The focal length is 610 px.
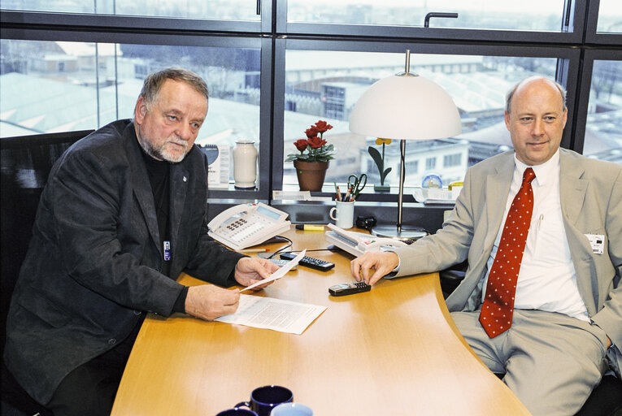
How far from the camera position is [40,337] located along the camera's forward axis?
179cm

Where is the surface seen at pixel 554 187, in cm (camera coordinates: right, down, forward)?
(88, -8, 222)

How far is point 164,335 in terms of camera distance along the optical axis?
1582 mm

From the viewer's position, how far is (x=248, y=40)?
296cm

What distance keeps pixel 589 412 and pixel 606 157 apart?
1.95 m

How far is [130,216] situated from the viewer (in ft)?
6.11

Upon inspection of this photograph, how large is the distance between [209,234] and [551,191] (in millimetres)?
1334

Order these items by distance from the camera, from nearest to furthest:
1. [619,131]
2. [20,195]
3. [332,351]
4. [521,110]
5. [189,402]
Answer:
[189,402] → [332,351] → [20,195] → [521,110] → [619,131]

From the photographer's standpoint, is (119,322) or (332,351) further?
(119,322)

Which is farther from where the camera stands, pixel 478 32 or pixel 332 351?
pixel 478 32

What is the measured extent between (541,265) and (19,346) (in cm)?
171

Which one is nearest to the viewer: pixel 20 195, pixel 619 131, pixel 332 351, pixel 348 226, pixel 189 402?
pixel 189 402

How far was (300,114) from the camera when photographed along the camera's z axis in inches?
125

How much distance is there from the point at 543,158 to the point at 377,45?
1.12 meters

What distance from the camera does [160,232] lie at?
2.08 m

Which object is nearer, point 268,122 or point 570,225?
point 570,225

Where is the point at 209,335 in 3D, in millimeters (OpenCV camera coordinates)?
(-264, 332, 1591)

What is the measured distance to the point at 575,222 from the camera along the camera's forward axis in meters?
2.13

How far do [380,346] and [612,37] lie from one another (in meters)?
2.29

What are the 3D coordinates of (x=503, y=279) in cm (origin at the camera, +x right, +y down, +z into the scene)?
(68, 25, 216)

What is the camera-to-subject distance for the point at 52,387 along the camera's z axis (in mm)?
1670

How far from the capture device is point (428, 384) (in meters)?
1.36

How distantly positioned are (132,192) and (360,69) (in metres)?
1.66
